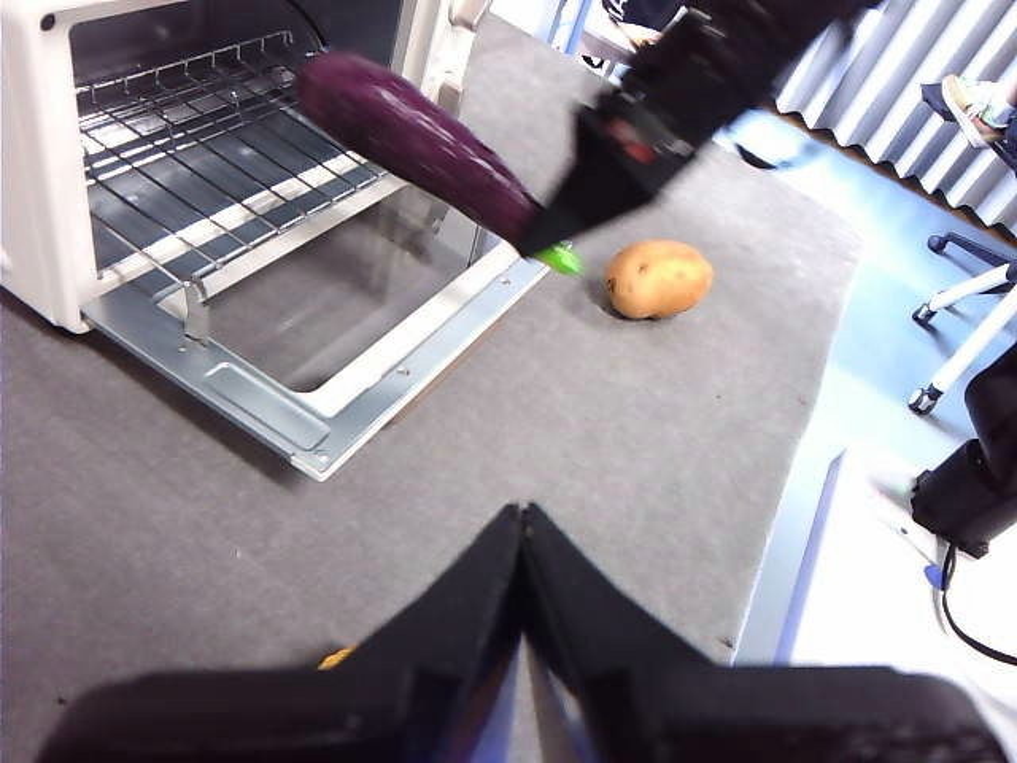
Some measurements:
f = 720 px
Tell me the width of the potato in the real world. (in centimeters) Just the number.
Answer:
6.3
Actual length of the potato, please. (in centimeters) Just the number.
Answer:
8.9
How far off is the eggplant from whoever took this picture (centimeters)? Just the number.
Answer:
34.4
